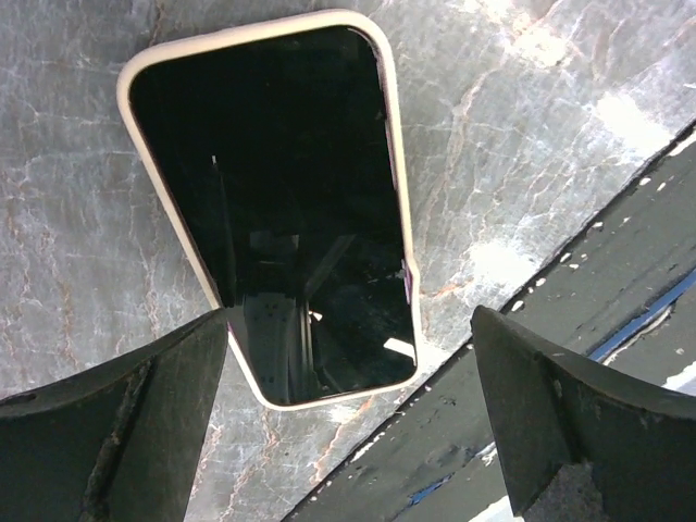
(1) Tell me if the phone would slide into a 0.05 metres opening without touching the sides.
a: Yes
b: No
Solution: b
